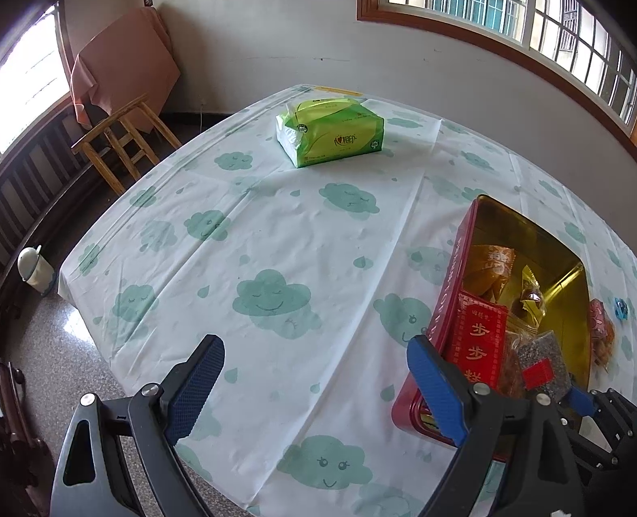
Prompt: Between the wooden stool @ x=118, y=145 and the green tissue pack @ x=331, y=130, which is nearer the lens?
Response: The green tissue pack.

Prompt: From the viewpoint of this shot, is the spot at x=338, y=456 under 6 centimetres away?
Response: No.

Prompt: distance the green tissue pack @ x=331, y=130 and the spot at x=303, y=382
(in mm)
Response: Around 289 millimetres.

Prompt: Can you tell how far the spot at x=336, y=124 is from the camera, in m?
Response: Around 0.295 metres.

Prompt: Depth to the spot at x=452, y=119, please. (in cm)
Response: Around 91.3 centimetres.

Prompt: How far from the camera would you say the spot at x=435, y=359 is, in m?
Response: Around 0.086 metres.

